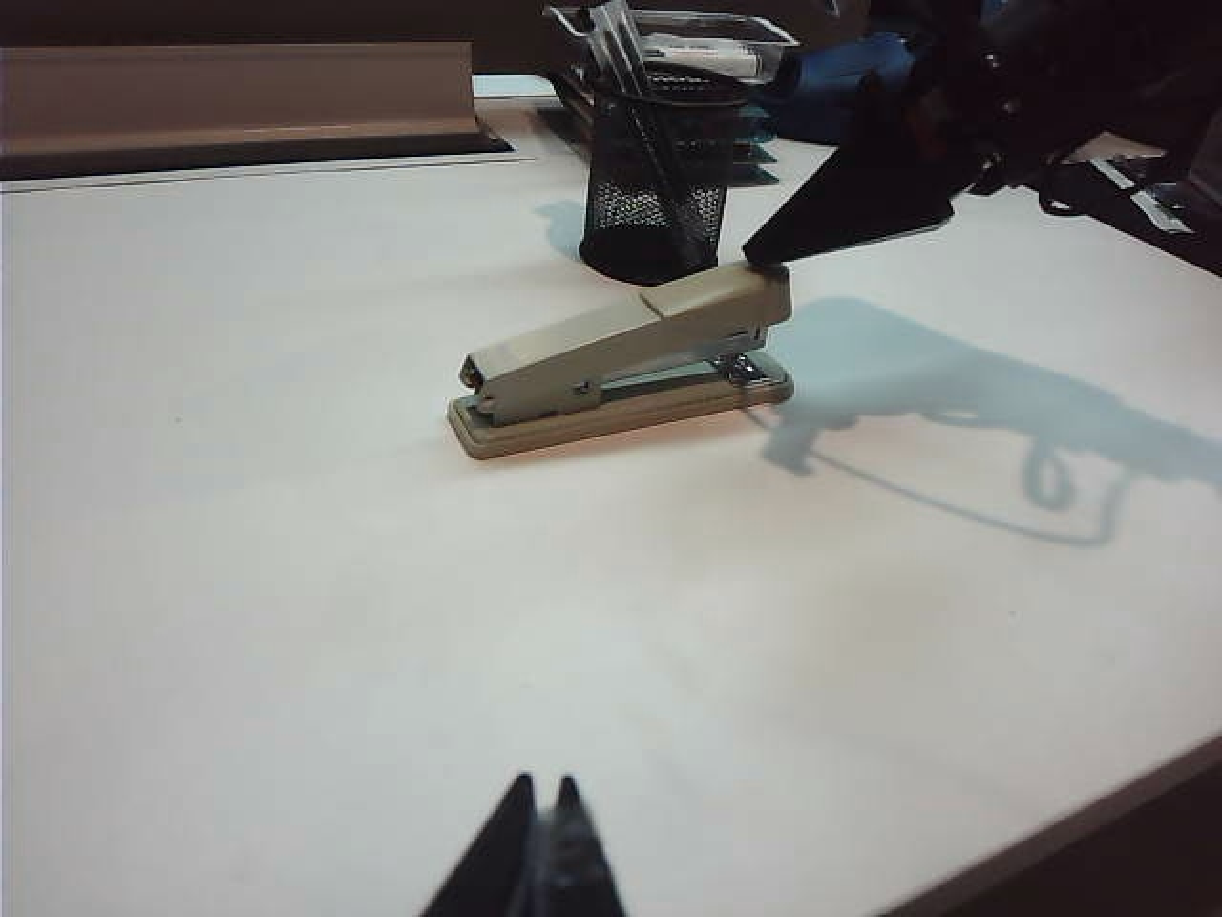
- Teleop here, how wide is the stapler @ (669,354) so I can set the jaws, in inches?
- The real width of the stapler @ (669,354) is roughly 2.0 inches.
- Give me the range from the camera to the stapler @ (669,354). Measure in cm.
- In camera coordinates, the stapler @ (669,354) has a depth of 36.6 centimetres.
